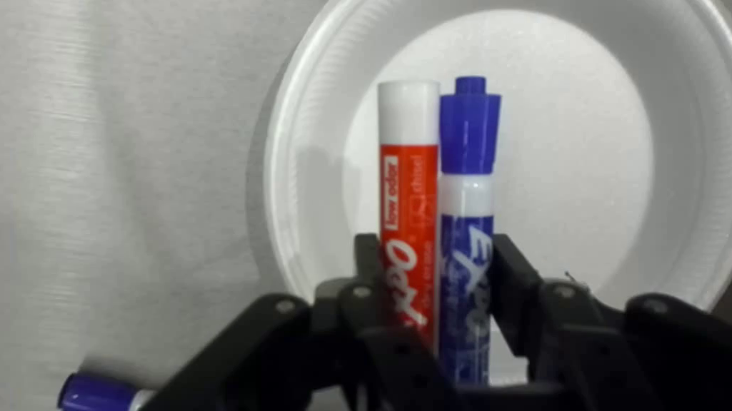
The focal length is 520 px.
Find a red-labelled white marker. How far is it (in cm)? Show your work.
Location: (409, 215)
Endpoints: (380, 214), (437, 214)
Apparent size = 437 − 380 = 57 px
Real size ≈ 1.7 cm
Depth = focal length × real size / apparent size = 520 × 1.7 / 57 = 15.5 cm
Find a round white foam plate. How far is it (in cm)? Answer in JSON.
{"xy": [577, 114], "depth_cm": 25.0}
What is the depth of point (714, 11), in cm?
22.1
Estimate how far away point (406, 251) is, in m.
0.16
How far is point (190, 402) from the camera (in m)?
0.09
